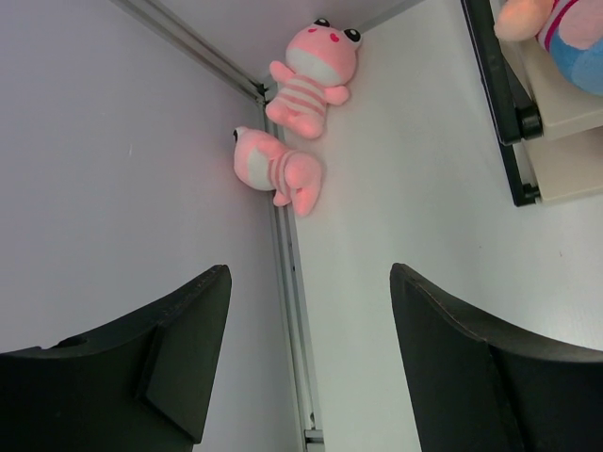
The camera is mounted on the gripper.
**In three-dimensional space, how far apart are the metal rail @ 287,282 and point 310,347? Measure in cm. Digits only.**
11.6

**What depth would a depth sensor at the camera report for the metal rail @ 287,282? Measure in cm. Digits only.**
63.4

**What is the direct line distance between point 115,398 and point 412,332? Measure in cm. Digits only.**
8.5

